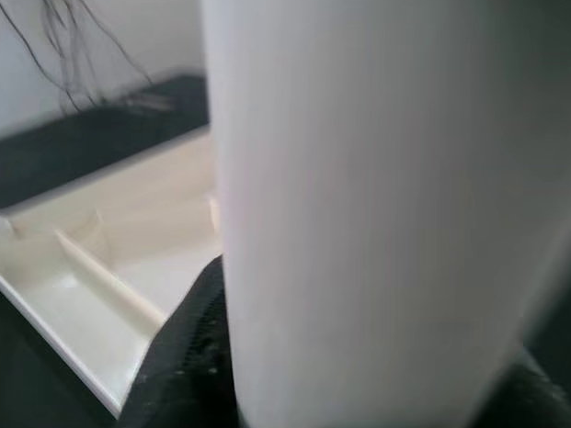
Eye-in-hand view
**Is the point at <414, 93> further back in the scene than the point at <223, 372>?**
no

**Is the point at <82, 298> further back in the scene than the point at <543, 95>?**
yes

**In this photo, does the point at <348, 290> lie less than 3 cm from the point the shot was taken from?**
no

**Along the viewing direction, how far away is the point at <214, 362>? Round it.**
It's about 6 cm away.

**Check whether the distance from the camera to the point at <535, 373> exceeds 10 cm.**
no

